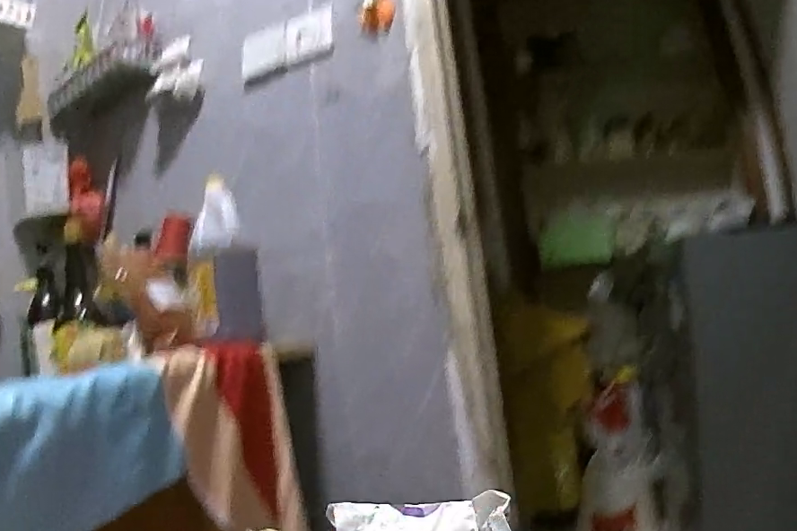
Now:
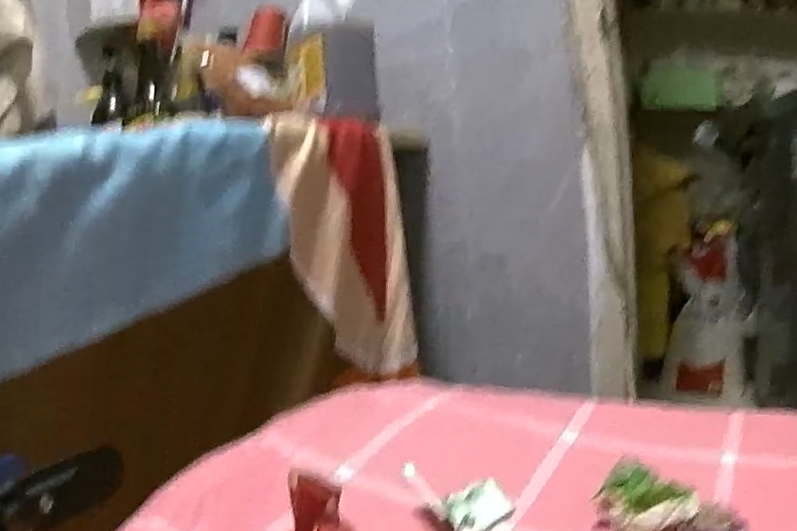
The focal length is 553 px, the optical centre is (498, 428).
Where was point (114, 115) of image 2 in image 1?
[47, 310]
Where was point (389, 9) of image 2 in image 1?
[278, 215]
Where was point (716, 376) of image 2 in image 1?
[629, 520]
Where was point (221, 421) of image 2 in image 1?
out of view
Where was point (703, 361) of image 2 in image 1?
[614, 508]
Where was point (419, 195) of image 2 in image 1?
[309, 400]
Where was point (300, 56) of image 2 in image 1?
[196, 277]
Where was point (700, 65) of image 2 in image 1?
[596, 213]
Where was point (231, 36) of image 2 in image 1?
[146, 239]
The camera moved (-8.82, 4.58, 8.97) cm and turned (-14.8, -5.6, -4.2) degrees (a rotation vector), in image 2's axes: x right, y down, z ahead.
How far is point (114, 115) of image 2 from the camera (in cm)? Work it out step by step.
In image 1: (47, 310)
Lens distortion: too large to triangulate
Depth ~ 55.8 cm
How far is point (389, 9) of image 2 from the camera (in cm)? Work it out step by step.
In image 1: (278, 215)
Lens distortion: too large to triangulate
Depth ~ 58.6 cm
